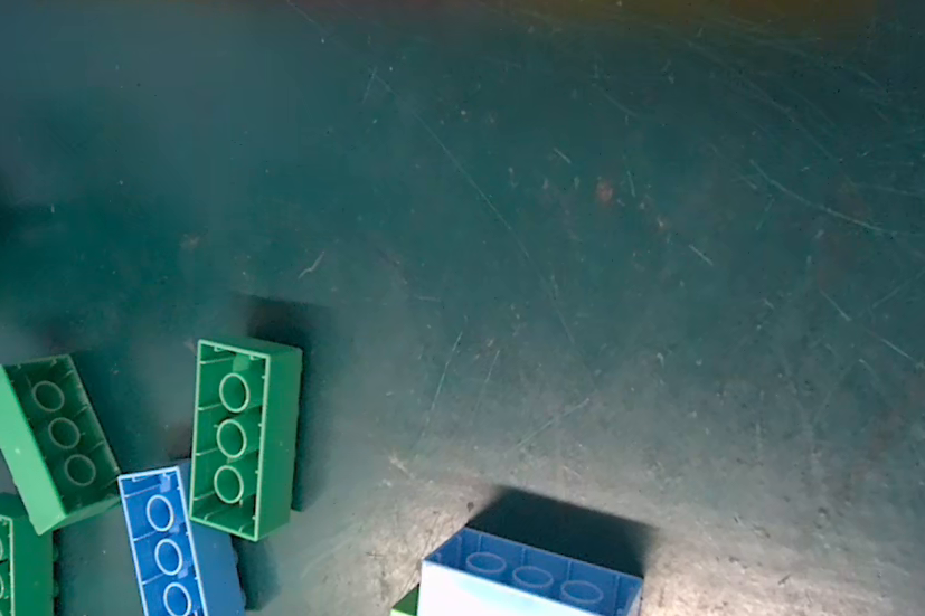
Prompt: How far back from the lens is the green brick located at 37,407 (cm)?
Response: 30.5 centimeters.

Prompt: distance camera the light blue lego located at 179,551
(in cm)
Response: 28.2 centimeters.

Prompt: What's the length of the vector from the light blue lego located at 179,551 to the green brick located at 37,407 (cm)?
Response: 8.6 centimeters.

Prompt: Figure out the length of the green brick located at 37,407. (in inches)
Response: 2.6 inches.

